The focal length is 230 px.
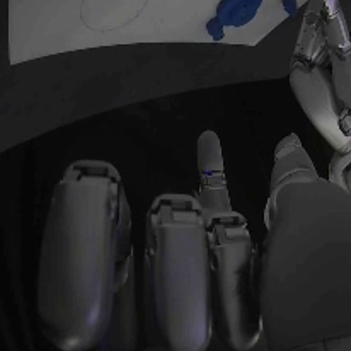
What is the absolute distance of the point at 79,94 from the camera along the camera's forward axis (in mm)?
299

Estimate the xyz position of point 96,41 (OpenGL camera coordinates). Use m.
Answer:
(-0.087, 0.106, -0.223)

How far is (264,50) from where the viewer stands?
0.45 m

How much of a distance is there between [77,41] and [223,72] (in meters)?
0.34

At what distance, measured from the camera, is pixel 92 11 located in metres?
0.18

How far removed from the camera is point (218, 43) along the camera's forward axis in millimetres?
346

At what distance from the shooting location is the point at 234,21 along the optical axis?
0.26 m

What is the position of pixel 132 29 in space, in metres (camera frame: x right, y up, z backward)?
(-0.053, 0.122, -0.232)

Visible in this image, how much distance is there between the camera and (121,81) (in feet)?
1.06

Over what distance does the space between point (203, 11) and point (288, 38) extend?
29.1 centimetres

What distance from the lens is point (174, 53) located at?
32.2 centimetres

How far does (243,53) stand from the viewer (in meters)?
0.42

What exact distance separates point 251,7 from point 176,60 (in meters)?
0.13

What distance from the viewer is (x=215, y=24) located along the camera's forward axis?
27.2 centimetres

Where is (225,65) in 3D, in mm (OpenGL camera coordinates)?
(95, 182, -445)
